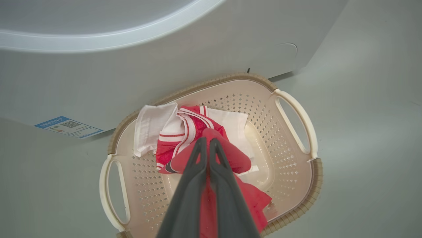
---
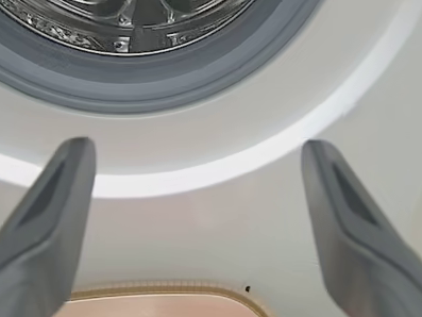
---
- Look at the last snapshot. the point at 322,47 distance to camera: 39.7 centimetres
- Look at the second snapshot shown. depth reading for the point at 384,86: 42.3 centimetres
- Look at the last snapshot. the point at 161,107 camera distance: 42.2 centimetres
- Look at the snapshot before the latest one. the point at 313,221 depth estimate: 32.6 centimetres
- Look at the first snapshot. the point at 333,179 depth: 35.3 centimetres
